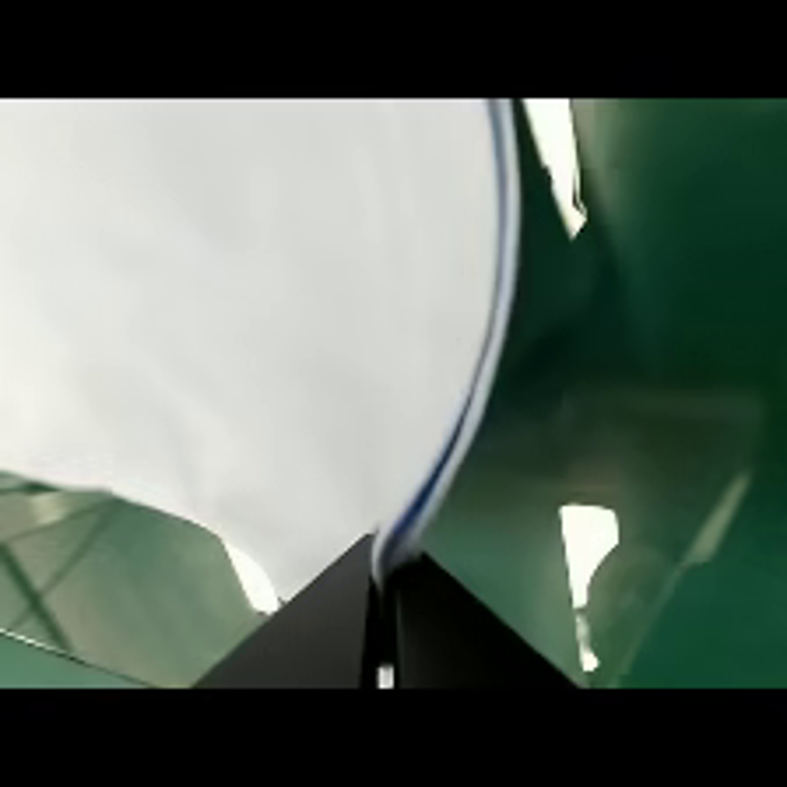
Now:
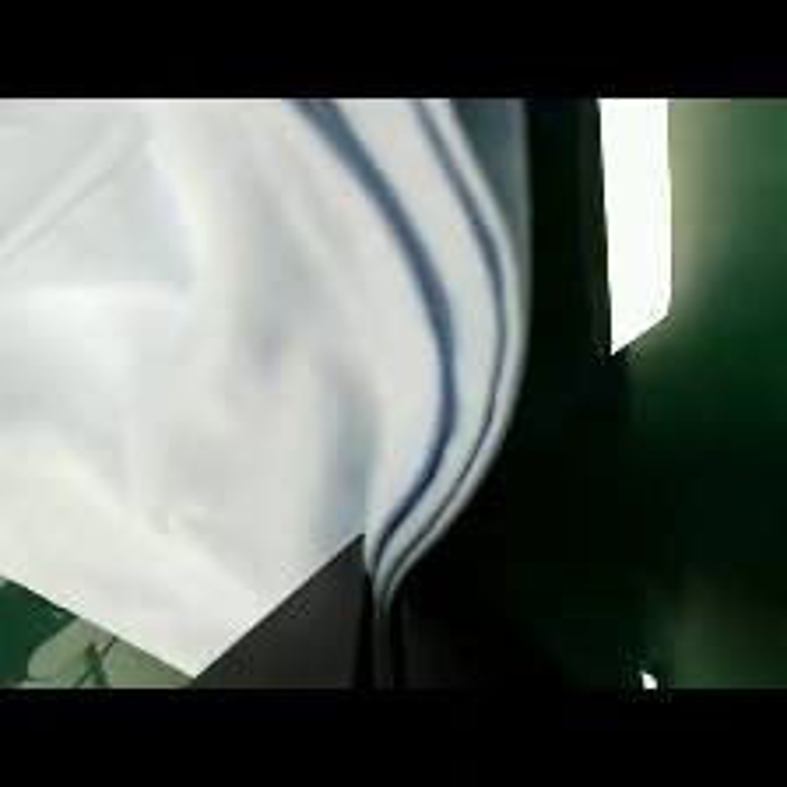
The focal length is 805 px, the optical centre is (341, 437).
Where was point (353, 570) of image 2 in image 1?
on the gripper
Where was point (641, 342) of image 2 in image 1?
out of view
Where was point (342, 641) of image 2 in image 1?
on the gripper
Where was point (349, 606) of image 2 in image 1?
on the gripper
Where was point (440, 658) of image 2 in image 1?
on the gripper
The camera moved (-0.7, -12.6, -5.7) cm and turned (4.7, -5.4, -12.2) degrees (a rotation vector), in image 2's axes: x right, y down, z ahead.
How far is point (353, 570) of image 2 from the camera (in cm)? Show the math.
In image 1: it moves with the camera, so can't triangulate
Depth by eye: about 14.6 cm
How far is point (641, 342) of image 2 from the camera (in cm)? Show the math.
In image 1: out of view, so can't triangulate
Depth by eye: about 13.5 cm
